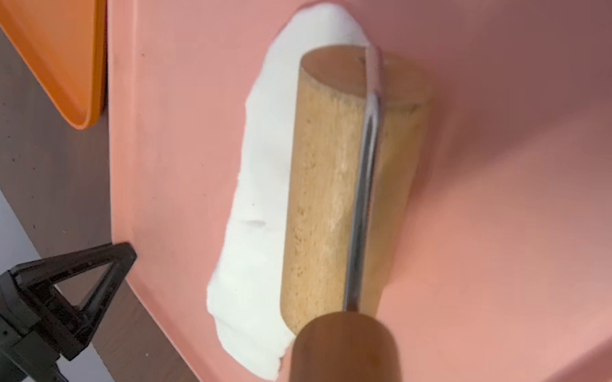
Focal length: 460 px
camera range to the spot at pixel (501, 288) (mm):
157
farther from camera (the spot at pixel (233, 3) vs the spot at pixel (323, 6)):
spot at pixel (233, 3)
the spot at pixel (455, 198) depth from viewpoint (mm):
157
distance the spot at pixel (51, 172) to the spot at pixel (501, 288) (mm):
444
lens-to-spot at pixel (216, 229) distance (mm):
261
